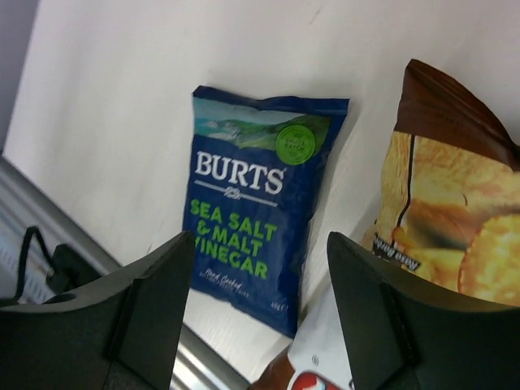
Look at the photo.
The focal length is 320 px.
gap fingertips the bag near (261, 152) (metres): 0.111
